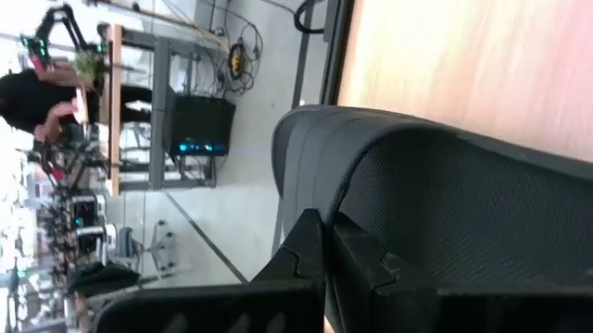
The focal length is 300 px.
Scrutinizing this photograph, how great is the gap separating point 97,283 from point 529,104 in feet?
13.751

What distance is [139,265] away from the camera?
12.573 feet

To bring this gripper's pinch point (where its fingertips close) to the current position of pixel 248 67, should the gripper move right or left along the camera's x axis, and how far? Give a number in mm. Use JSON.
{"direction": "left", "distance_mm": 397}

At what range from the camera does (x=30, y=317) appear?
408.1cm

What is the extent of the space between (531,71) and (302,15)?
1627mm

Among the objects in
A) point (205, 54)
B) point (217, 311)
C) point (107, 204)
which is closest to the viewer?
point (217, 311)

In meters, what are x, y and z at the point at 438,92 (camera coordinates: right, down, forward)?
(0.084, -0.046, 0.180)

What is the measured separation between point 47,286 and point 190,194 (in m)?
3.197

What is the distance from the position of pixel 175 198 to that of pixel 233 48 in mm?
2125

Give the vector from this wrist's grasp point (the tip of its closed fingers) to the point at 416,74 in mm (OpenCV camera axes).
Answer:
(65, -80, 82)

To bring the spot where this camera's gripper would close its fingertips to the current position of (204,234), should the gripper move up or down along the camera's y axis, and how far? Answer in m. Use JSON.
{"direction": "down", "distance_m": 0.652}

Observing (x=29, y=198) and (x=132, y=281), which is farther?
(x=29, y=198)

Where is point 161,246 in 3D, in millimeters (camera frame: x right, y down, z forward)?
(-1755, 986, 3815)

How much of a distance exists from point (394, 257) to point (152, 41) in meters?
2.714

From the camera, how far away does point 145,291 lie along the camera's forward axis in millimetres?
34

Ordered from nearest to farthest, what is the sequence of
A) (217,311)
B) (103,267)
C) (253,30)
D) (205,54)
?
(217,311)
(253,30)
(205,54)
(103,267)

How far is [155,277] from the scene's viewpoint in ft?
12.656

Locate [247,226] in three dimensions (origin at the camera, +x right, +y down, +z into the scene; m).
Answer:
(-0.410, 0.455, 2.408)

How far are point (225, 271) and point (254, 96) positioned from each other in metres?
1.587

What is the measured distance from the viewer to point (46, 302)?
428.2 centimetres

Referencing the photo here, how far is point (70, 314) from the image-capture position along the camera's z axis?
10.644ft

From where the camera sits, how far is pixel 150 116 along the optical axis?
2488 millimetres

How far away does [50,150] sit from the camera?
8.609 ft

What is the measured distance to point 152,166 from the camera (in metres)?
2.476

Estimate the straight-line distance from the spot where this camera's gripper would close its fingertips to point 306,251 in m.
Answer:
0.038

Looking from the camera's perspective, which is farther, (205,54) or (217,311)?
(205,54)

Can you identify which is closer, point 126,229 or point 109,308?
point 109,308
